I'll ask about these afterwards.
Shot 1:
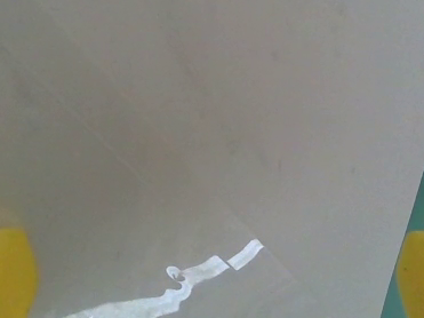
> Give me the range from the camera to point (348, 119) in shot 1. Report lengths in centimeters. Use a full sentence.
As far as I can tell, point (348, 119) in shot 1 is 13 cm from the camera.
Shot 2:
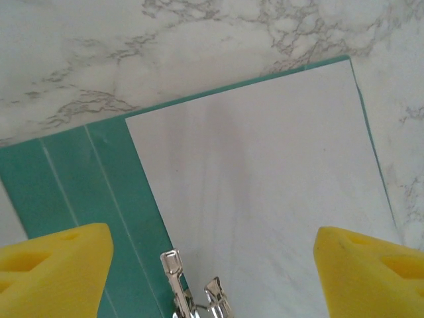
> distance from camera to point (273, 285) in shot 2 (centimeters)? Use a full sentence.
From the lens, point (273, 285) in shot 2 is about 18 cm away.
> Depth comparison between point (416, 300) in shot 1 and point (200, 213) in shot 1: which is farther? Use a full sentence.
Between point (416, 300) in shot 1 and point (200, 213) in shot 1, the object deeper in the scene is point (200, 213) in shot 1.
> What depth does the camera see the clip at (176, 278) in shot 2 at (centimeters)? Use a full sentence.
From the lens, the clip at (176, 278) in shot 2 is about 13 cm away.
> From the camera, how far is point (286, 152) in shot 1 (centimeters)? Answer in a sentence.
The distance between the camera and point (286, 152) in shot 1 comes out to 12 cm.
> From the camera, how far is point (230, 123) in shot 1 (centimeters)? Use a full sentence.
Seen from the camera, point (230, 123) in shot 1 lies at a depth of 11 cm.
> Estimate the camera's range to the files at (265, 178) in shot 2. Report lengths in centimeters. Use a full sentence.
The range from the camera to the files at (265, 178) in shot 2 is 18 cm.
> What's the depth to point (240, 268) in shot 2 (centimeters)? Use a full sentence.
The camera sees point (240, 268) in shot 2 at a depth of 17 cm.
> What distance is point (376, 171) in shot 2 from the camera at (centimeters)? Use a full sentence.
Point (376, 171) in shot 2 appears at a camera distance of 25 cm.
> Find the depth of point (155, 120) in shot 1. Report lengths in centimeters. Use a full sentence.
The camera is separated from point (155, 120) in shot 1 by 10 cm.
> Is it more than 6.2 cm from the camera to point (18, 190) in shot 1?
yes
